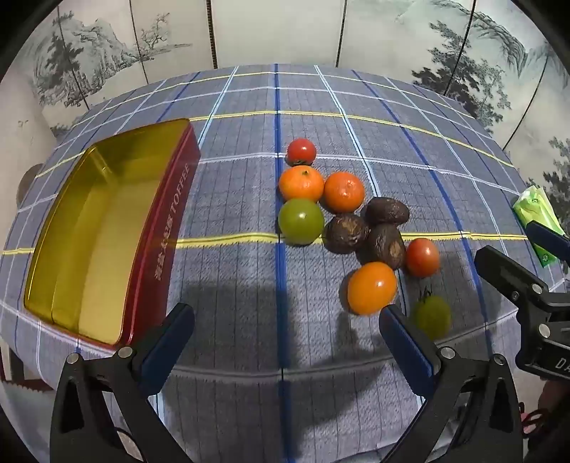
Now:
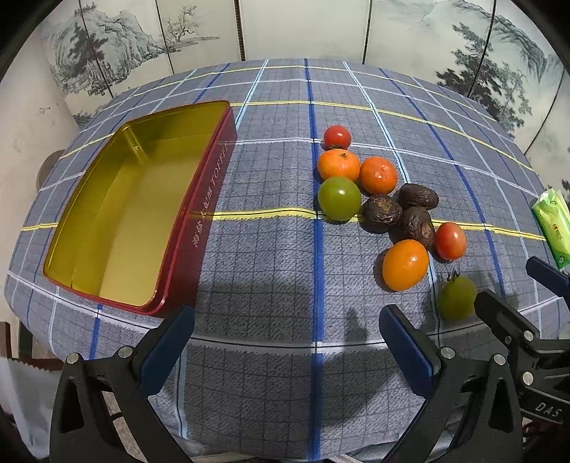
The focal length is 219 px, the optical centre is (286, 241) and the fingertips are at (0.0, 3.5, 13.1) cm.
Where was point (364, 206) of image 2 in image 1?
[328, 227]
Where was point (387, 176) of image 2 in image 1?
[353, 192]
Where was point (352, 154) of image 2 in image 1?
[316, 171]
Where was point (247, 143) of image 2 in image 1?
[210, 161]
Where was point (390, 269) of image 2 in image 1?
[356, 293]
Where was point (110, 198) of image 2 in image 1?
[82, 222]
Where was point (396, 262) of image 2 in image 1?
[361, 287]
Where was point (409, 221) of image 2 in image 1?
[376, 242]
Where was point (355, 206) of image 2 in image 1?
[316, 229]
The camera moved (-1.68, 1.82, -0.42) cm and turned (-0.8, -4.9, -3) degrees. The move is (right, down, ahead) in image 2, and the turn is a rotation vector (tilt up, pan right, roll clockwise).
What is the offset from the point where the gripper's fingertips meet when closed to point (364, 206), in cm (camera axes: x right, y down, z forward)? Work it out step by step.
In image 1: (328, 227)
Lens distortion: too large to triangulate
Depth by eye ≈ 17.4 cm
Right of the camera ≈ 6.6 cm
Down from the camera ≈ -2.9 cm
Offset = (right, down, depth) - fingertips = (6.6, -2.9, 17.4) - (0.0, 3.5, 13.1) = (6.6, -6.4, 4.3) cm
Would closing now pinch that exact spot? no
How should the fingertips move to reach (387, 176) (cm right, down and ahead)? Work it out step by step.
In image 1: (353, 192)
Lens distortion: too large to triangulate
Depth by eye ≈ 17.8 cm
Right of the camera ≈ 9.2 cm
Down from the camera ≈ -5.9 cm
Offset = (right, down, depth) - fingertips = (9.2, -5.9, 17.8) - (0.0, 3.5, 13.1) = (9.2, -9.4, 4.7) cm
Would closing now pinch that exact spot? no
